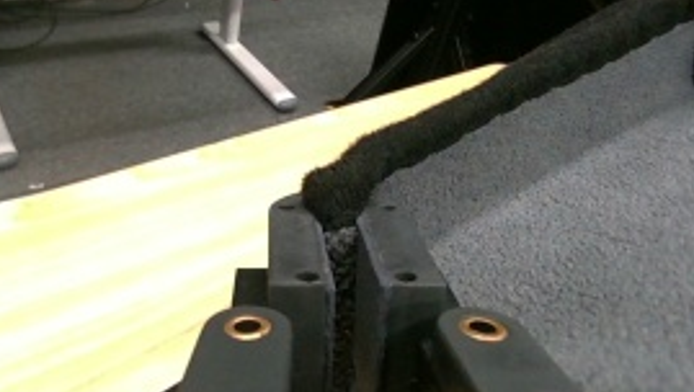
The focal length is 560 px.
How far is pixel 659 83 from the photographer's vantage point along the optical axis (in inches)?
6.76

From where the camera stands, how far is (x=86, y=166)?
1.20 metres

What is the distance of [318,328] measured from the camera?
0.08 metres

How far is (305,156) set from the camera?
0.39 meters

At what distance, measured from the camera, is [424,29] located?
56.93 inches

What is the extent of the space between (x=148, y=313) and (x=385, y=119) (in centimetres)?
25.2

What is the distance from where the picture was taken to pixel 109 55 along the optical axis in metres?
1.55

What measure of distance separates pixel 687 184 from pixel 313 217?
9.4cm

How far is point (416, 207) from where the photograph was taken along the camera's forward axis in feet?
0.43

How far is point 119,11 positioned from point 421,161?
74.22 inches

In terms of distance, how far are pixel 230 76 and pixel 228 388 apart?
1641mm

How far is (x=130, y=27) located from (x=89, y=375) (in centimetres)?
168.1

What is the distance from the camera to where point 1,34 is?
4.919ft

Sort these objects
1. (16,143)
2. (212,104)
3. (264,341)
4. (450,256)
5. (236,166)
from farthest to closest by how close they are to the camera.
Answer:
(212,104) → (16,143) → (236,166) → (450,256) → (264,341)

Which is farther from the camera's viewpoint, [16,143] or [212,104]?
[212,104]

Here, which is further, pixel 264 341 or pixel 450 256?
pixel 450 256

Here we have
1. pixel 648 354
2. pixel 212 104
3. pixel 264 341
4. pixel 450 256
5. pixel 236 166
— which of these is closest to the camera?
pixel 264 341

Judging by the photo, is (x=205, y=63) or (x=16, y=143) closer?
(x=16, y=143)

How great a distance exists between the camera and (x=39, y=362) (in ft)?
0.77

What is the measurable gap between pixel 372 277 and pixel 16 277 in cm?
24.8

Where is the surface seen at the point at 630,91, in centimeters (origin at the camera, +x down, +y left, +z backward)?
(-2.9, -7.9, -16.8)

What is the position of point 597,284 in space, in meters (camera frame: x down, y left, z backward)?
(0.016, -0.045, -0.107)

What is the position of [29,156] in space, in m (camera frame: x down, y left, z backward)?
(-0.091, 0.713, -1.181)
